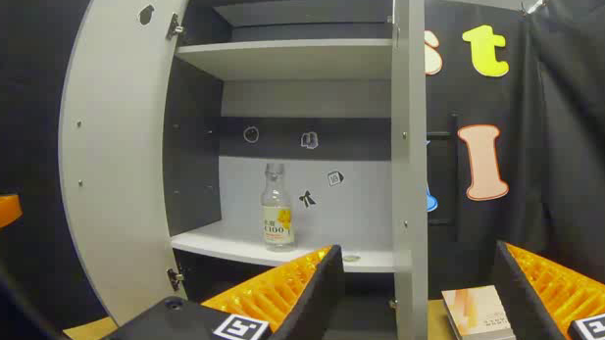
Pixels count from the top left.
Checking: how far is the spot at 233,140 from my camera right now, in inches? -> 35.2
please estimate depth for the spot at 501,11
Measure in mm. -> 1028
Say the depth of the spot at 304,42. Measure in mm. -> 571
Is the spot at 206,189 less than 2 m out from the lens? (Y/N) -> Y.
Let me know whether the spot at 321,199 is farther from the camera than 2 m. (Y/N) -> N.
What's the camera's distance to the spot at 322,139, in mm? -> 835
